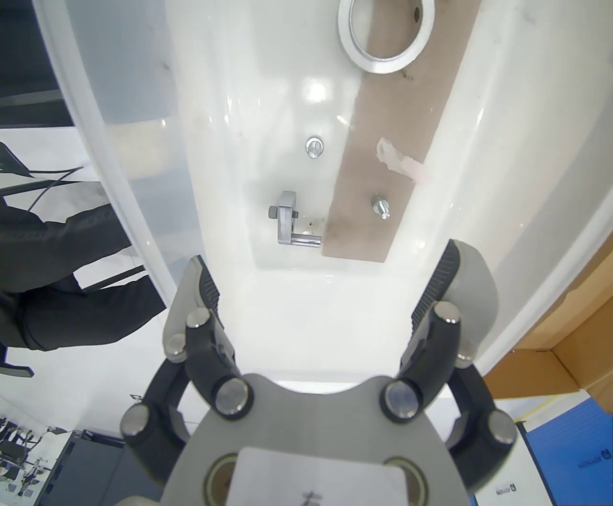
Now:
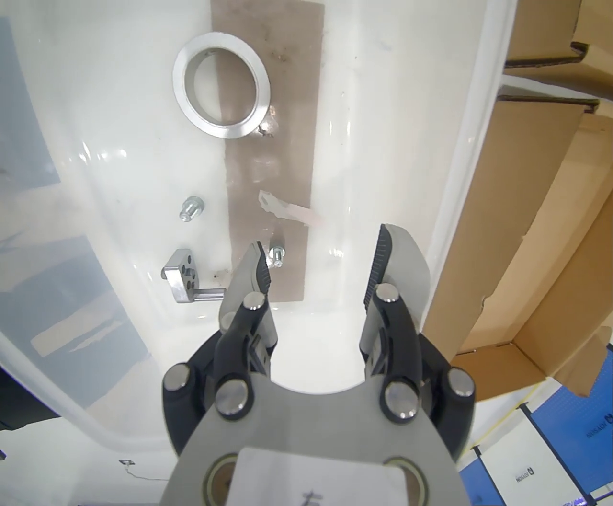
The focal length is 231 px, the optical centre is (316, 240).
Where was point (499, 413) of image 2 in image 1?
hidden
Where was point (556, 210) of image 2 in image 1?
out of view
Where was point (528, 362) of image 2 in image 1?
[565, 372]
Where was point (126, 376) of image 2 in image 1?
hidden
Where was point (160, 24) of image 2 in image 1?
out of view
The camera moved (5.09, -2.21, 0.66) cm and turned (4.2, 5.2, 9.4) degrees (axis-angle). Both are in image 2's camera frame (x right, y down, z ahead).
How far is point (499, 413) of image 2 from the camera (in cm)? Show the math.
Same point in image 1: hidden, so can't triangulate
Depth ≈ 269.8 cm
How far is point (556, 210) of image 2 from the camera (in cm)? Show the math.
Same point in image 1: out of view, so can't triangulate
Depth ≈ 21.9 cm
